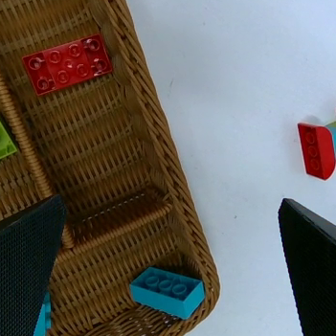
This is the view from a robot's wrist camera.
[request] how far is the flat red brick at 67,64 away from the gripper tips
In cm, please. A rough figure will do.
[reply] Close to 19 centimetres.
